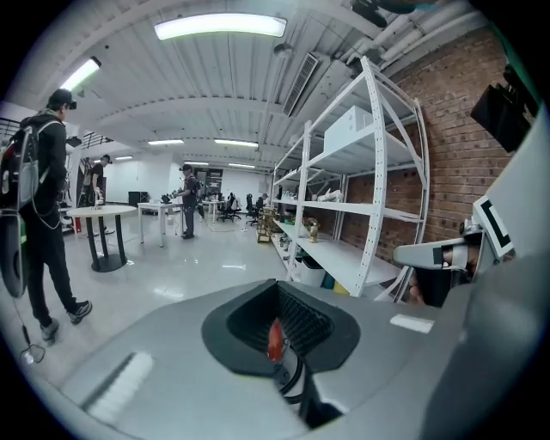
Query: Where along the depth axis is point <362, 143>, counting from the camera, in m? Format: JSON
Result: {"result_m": 0.66}
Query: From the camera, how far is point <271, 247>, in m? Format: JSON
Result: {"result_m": 2.77}
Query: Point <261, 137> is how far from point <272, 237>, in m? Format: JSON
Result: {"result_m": 2.91}
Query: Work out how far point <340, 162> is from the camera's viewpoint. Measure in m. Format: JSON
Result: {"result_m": 1.10}
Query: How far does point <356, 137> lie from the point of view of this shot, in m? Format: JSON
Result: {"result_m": 0.60}
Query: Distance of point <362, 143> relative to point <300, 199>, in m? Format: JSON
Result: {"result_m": 0.86}
